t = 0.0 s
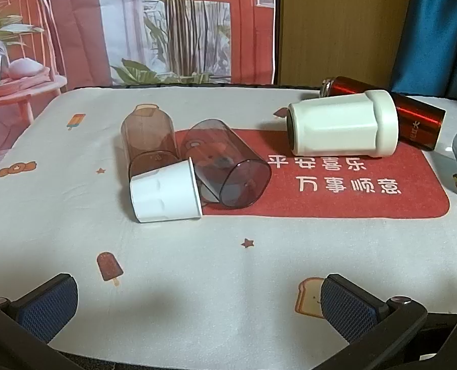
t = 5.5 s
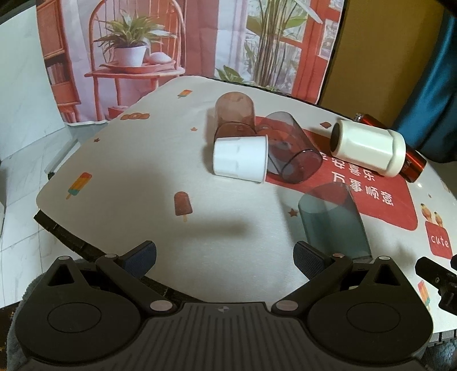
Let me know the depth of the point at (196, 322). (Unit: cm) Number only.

5.2

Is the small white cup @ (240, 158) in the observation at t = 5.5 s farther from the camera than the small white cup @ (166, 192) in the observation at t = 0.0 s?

no

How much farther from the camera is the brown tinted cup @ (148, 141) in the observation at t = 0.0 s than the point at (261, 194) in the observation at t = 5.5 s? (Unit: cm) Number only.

13.7

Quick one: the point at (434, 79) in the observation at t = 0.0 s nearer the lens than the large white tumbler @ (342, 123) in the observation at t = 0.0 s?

no

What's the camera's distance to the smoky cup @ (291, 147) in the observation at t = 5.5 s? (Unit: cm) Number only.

26.3

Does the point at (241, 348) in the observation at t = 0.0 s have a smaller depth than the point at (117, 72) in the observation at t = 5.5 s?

yes

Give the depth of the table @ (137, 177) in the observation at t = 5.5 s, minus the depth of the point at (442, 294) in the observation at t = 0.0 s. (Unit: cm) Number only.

-4.4

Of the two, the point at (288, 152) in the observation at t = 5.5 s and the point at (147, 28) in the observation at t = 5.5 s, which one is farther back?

point at (147, 28) in the observation at t = 5.5 s

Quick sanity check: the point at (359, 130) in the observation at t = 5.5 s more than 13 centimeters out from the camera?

yes

